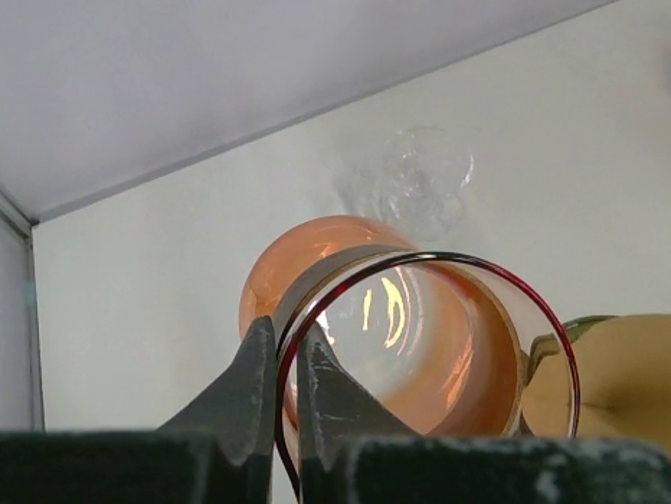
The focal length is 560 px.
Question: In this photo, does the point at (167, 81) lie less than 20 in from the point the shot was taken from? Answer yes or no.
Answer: No

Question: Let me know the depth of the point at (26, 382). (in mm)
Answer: Its depth is about 643 mm.

